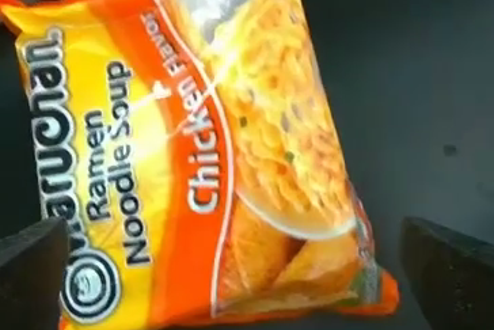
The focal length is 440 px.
TCP to the orange chicken packet at (193,133) along tool axis (cm): 4.1
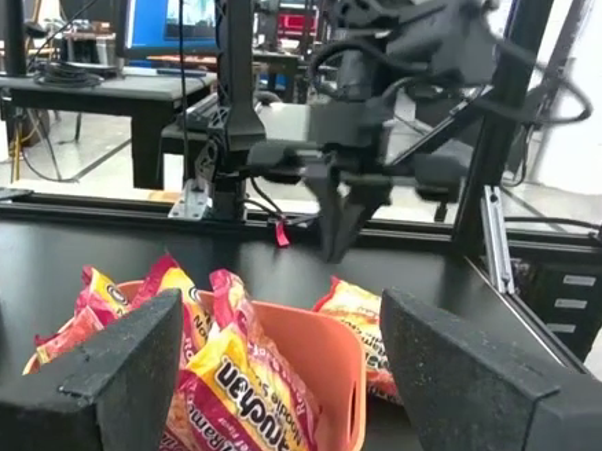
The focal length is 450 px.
TCP to the tray at (342,377) along tool axis (cm): 17.5
